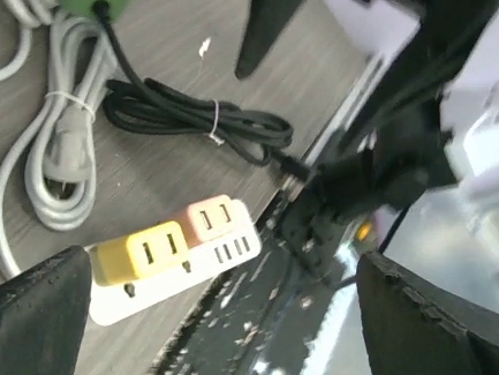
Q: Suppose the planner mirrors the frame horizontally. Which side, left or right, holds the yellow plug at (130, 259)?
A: right
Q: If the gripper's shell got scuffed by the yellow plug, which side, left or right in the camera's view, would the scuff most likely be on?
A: left
